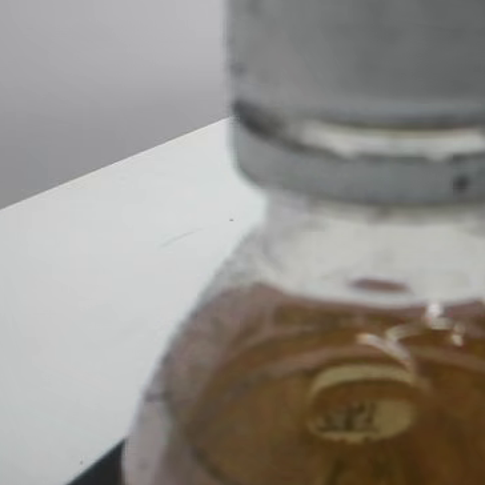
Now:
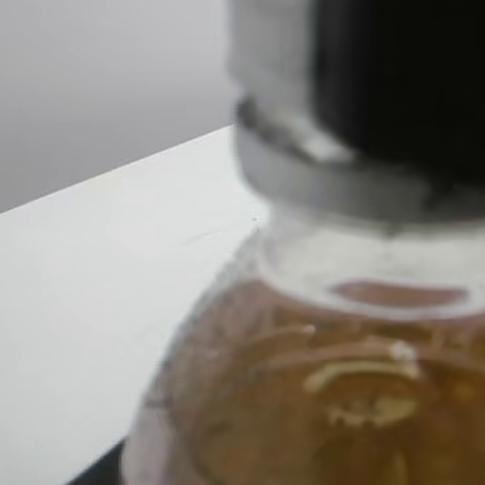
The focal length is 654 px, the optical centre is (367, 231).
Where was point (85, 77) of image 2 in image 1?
[55, 80]
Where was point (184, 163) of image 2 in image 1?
[159, 164]
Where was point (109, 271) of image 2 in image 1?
[84, 276]
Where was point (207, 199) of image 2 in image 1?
[183, 200]
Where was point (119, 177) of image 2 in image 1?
[92, 181]
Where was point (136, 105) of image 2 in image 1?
[108, 107]
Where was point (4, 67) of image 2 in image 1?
out of view
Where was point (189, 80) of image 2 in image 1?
[162, 80]
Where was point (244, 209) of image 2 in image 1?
[221, 210]
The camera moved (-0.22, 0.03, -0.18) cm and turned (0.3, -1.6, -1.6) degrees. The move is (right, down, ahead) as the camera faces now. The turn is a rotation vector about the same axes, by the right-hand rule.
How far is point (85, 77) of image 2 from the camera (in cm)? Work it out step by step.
Match in image 1: (55, 80)
Lens distortion: small
Without the rotation = (55, 80) rotated by (-0.3, 1.6, 1.6) degrees = (82, 77)
Disparity in x = 82 − 85 = -3 px, too small to triangulate
Depth ≈ 62.8 cm
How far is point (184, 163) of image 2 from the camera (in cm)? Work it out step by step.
Match in image 1: (159, 164)
Lens distortion: small
Without the rotation = (159, 164) rotated by (-0.3, 1.6, 1.6) degrees = (181, 163)
Disparity in x = 181 − 184 = -3 px, too small to triangulate
Depth ≈ 54.9 cm
